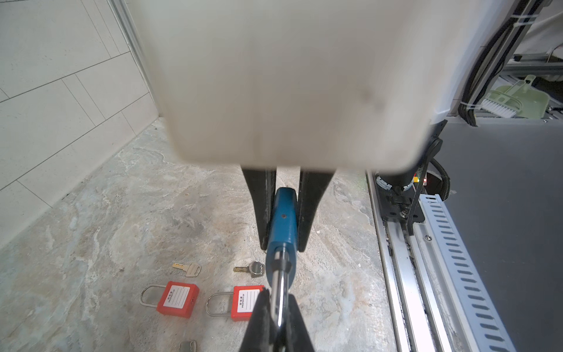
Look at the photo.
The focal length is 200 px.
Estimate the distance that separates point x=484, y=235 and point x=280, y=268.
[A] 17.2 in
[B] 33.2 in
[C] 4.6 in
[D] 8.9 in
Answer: A
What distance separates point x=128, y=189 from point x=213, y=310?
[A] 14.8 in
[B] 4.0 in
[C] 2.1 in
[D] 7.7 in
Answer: A
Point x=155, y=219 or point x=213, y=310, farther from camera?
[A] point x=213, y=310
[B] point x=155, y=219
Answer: B
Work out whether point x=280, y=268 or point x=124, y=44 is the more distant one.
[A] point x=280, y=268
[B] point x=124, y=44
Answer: B
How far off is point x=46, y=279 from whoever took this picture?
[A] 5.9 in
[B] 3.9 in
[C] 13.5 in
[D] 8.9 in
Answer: C
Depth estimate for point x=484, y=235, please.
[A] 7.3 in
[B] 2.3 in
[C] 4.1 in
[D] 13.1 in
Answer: D
